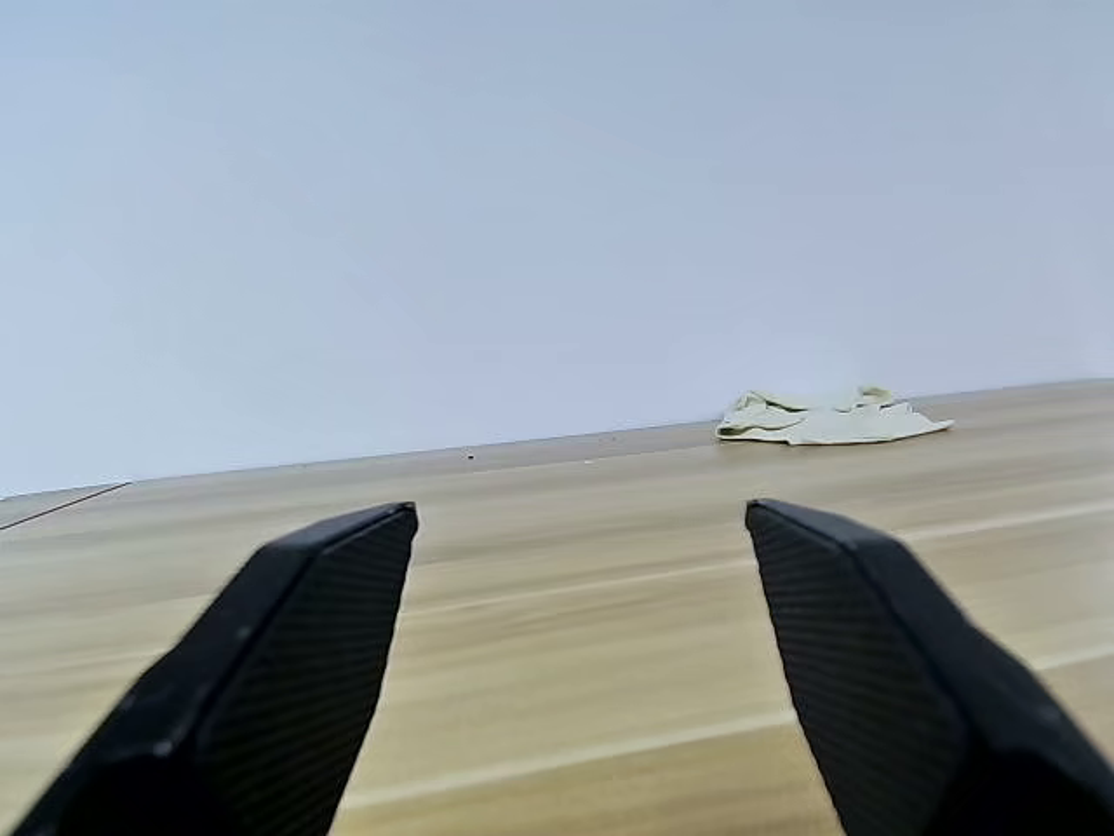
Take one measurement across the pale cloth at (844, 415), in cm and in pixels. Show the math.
Physical size ~ 21.6 cm
Endpoints: (717, 422), (920, 412)
Apparent size = sqrt((920 - 717)**2 + (422 - 412)**2) = 203 px
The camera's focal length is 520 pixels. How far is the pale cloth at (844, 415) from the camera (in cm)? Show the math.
Distance from the camera = focal length * physical size / apparent size = 520 * 21.6 / 203 = 55.3 cm
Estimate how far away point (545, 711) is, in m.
0.172
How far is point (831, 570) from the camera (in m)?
0.072
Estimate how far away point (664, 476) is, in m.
0.435
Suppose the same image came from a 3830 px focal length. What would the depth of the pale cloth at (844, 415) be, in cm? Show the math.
Distance from the camera = focal length * physical size / apparent size = 3830 * 21.6 / 203 = 407.5 cm
